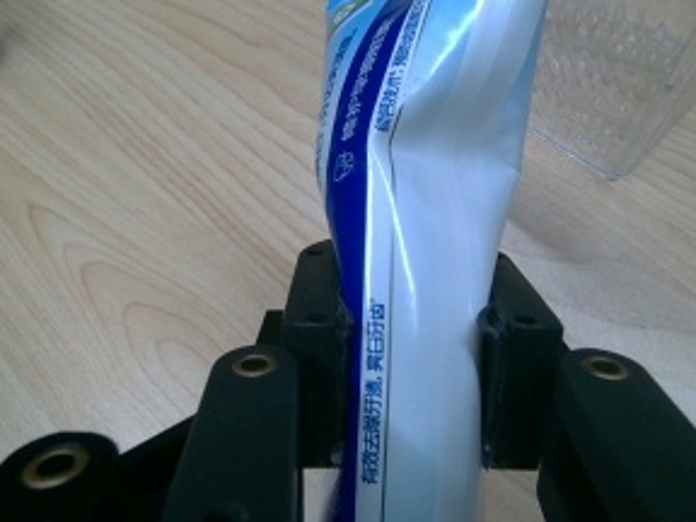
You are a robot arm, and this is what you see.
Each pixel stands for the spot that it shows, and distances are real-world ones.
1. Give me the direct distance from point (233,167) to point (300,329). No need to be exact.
roughly 164 millimeters
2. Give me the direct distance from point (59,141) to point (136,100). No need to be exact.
roughly 41 millimeters
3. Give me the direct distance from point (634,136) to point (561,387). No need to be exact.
roughly 134 millimeters
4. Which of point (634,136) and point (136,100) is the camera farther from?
point (136,100)
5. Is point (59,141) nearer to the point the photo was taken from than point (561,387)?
nope
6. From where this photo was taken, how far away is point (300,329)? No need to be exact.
roughly 78 millimeters
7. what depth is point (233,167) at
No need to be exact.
roughly 228 millimeters
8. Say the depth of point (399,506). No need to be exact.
roughly 77 millimeters
